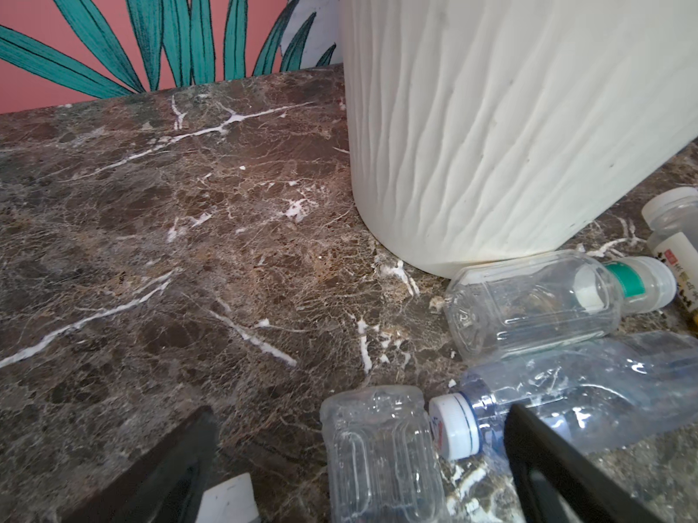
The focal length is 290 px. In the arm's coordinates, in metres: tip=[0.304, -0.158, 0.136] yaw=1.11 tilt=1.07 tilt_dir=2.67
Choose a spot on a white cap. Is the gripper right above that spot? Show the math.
White cap: pixel (454, 427)
Spot straight below the gripper: (350, 439)
Offset right in the picture ≈ 0.059 m
Offset up in the picture ≈ 0.006 m
Picture right, in the arm's axes = (cos(yaw), sin(yaw)) = (cos(1.11), sin(1.11)) = (0.445, 0.896)
Picture up, in the arm's axes = (-sin(yaw), cos(yaw)) = (-0.896, 0.445)
Move = offset right * picture right + offset up * picture up = 0.059 * (0.445, 0.896) + 0.006 * (-0.896, 0.445) = (0.021, 0.056) m
New position = tip + move = (0.304, -0.158) + (0.021, 0.056) = (0.325, -0.102) m
Distance to move = sqrt(0.021^2 + 0.056^2) = 0.060 m
Lined up (within 0.02 m)? 0.060 >= 0.02, so no
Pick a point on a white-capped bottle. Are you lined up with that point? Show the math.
White-capped bottle: pixel (553, 298)
Spot straight below the gripper: (350, 439)
Offset right in the picture ≈ 0.132 m
Offset up in the picture ≈ 0.073 m
Picture right, in the arm's axes = (cos(yaw), sin(yaw)) = (cos(1.11), sin(1.11)) = (0.445, 0.896)
Picture up, in the arm's axes = (-sin(yaw), cos(yaw)) = (-0.896, 0.445)
Move = offset right * picture right + offset up * picture up = 0.132 * (0.445, 0.896) + 0.073 * (-0.896, 0.445) = (-0.007, 0.151) m
New position = tip + move = (0.304, -0.158) + (-0.007, 0.151) = (0.297, -0.007) m
Distance to move = sqrt((-0.007)^2 + 0.151^2) = 0.151 m
Lined up (within 0.02 m)? 0.151 >= 0.02, so no
